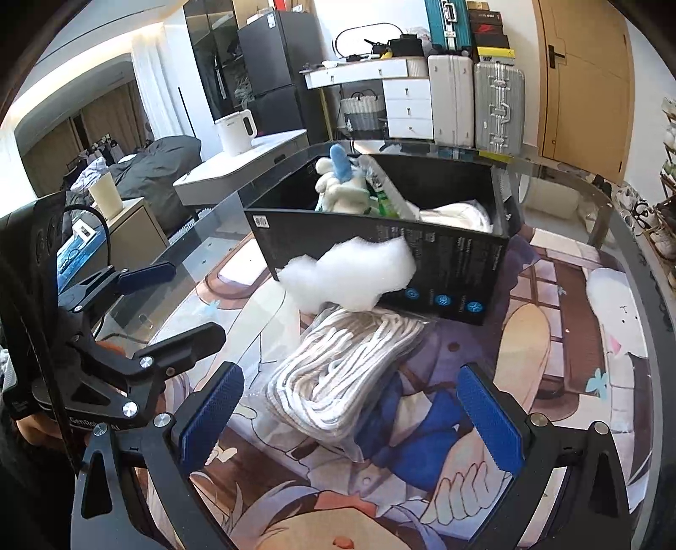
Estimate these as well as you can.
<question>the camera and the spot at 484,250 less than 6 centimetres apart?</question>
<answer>no</answer>
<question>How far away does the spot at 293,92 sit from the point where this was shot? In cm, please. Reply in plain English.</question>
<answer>In this image, the depth of the spot at 293,92 is roughly 163.7 centimetres.</answer>
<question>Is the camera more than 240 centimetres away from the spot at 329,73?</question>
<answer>no</answer>
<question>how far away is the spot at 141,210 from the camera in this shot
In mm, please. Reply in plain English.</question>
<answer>Measured from the camera, the spot at 141,210 is 509 millimetres away.</answer>
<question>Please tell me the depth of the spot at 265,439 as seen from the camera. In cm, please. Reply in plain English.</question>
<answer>In this image, the depth of the spot at 265,439 is roughly 13.2 centimetres.</answer>
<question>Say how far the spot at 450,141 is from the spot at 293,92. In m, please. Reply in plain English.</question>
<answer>The distance of the spot at 450,141 from the spot at 293,92 is about 1.328 metres.</answer>
